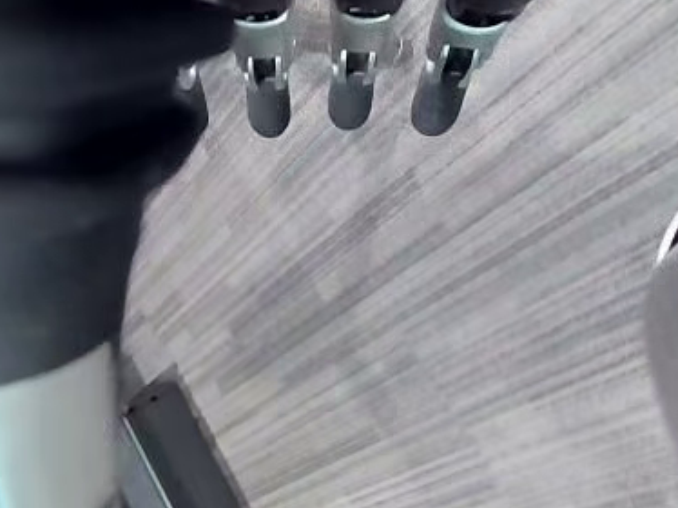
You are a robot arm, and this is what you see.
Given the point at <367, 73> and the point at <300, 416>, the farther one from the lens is the point at <300, 416>.
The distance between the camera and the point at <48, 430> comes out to 6.6 centimetres.
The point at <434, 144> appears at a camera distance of 64.4 centimetres.
